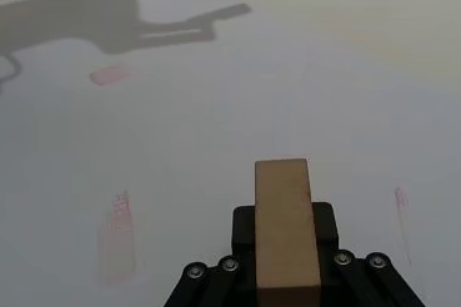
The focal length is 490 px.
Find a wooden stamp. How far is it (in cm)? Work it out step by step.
Location: (284, 201)
Edges: (254, 241), (317, 237)
Size in pixels = √((317 - 254)² + (241 - 237)²) = 63 px
True size ≈ 1.8 cm
Depth = focal length × true size / size in pixels = 490 × 1.8 / 63 = 14.0 cm
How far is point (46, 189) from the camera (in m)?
0.195
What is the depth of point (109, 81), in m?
0.240
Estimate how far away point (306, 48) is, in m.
0.262
